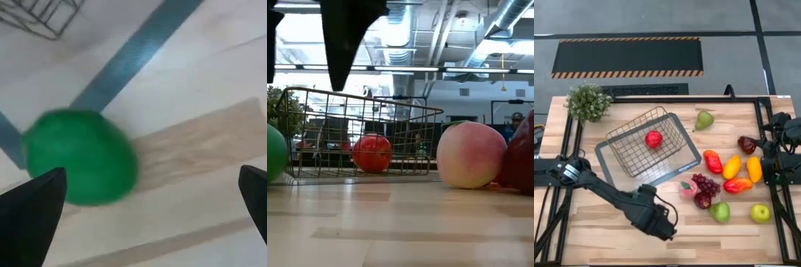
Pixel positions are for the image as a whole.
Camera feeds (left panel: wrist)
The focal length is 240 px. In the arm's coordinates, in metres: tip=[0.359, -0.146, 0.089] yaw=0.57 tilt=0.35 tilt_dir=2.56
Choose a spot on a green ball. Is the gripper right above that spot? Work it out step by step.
Green ball: pixel (81, 157)
Spot straight below the gripper: (159, 154)
Error right in the picture ≈ -0.049 m
Error up in the picture ≈ 0.004 m
Picture right, in the arm's axes = (cos(yaw), sin(yaw)) = (cos(0.57), sin(0.57)) = (0.842, 0.540)
Picture up, in the arm's axes = (-sin(yaw), cos(yaw)) = (-0.540, 0.842)
Move = error right × picture right + error up × picture up = -0.049 × (0.842, 0.540) + 0.004 × (-0.540, 0.842) = (-0.043, -0.023) m
New position = tip + move = (0.359, -0.146) + (-0.043, -0.023) = (0.316, -0.169) m
Length of the move = √((-0.043)² + (-0.023)²) = 0.049 m
Lined up (within 0.02 m)? 0.049 ≥ 0.02, so no
